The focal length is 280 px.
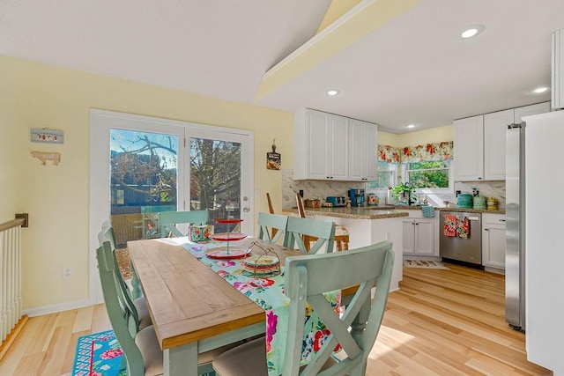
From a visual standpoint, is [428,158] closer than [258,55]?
No

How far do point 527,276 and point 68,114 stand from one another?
3925mm

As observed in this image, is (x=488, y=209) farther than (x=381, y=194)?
No

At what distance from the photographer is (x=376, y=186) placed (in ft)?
17.6

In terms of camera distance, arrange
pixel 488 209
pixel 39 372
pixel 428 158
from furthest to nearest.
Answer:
1. pixel 428 158
2. pixel 488 209
3. pixel 39 372

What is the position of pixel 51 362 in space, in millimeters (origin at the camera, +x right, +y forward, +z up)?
(-1512, 1841, -1145)

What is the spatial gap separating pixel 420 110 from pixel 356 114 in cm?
86

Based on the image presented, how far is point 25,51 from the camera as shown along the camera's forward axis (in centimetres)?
240

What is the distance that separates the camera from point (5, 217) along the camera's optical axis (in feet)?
7.34

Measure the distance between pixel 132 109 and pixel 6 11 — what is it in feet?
3.70

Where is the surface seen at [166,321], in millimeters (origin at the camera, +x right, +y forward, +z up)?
(-337, 816, -390)

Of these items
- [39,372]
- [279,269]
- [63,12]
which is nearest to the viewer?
[279,269]

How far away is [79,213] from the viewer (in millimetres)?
2709

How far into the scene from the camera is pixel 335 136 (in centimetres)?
415

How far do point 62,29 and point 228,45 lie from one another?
1300 millimetres

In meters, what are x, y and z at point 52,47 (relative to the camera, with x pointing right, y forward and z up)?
(-1.95, 2.38, 1.19)

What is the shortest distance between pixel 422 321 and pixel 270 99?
2848 millimetres

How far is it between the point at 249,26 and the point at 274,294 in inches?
90.5

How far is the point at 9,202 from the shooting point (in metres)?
2.31

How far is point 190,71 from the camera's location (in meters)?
2.87

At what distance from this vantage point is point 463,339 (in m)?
2.10

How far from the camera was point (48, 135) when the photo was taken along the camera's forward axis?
256 cm

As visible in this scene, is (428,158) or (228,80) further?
(428,158)
